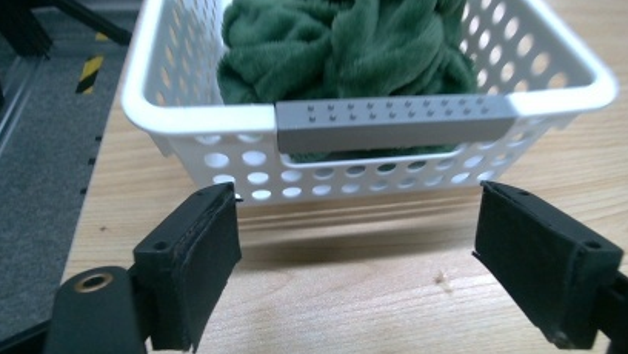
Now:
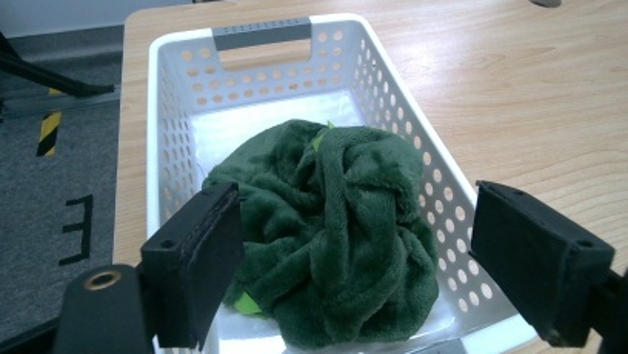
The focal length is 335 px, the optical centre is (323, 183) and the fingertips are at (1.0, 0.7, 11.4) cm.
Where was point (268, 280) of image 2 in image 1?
[281, 67]
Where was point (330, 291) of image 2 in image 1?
[350, 56]
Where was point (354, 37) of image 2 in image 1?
out of view
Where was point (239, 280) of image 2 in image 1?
[246, 84]
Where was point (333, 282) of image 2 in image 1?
[355, 45]
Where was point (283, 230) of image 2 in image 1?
[305, 36]
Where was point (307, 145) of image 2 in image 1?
out of view
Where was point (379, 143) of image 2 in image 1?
out of view
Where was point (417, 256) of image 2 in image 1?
[455, 70]
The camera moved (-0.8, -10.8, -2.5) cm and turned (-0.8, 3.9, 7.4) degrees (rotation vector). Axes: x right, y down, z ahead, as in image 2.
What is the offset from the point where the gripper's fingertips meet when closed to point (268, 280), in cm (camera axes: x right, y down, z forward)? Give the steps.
Same point in image 1: (281, 67)
Lens distortion: small
With the camera's turn undone = (281, 67) rotated by (0.8, -3.9, -7.4) degrees = (242, 68)
Shift in y = 68 - 280 = -212 px
Pixels from centre = 68 - 183 = -115 px
Depth = (focal length · move down - pixels from centre · move ahead) / shift = (335 · (-10.8) - (-115) · (-2.5)) / (-212) = (-3618 - 287.5) / (-212) = -3905.5 / (-212) = 18.4 cm
Right of the camera = (x - centre x) · depth / focal length = (268 - 323) · 18.4 / 335 = -3.0 cm
Down from the camera = (y - centre y) · depth / focal length = (280 - 183) · 18.4 / 335 = 5.3 cm
Offset = (right, down, depth) - fingertips = (-3.0, 5.3, 18.4) - (1.0, 0.7, 11.4) = (-4.0, 4.6, 7.0) cm
Is that point where the fingertips would close? no
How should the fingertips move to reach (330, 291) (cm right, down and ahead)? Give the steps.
Same point in image 1: (350, 56)
Lens distortion: small
With the camera's turn undone = (350, 56) rotated by (0.8, -3.9, -7.4) degrees = (310, 50)
Shift in y = 50 - 291 = -241 px
Pixels from centre = 50 - 183 = -133 px
Depth = (focal length · move down - pixels from centre · move ahead) / shift = (335 · (-10.8) - (-133) · (-2.5)) / (-241) = (-3618 - 332.5) / (-241) = -3950.5 / (-241) = 16.4 cm
Right of the camera = (x - centre x) · depth / focal length = (330 - 323) · 16.4 / 335 = 0.3 cm
Down from the camera = (y - centre y) · depth / focal length = (291 - 183) · 16.4 / 335 = 5.3 cm
Offset = (right, down, depth) - fingertips = (0.3, 5.3, 16.4) - (1.0, 0.7, 11.4) = (-0.7, 4.6, 5.0) cm
Is that point where the fingertips would close? no
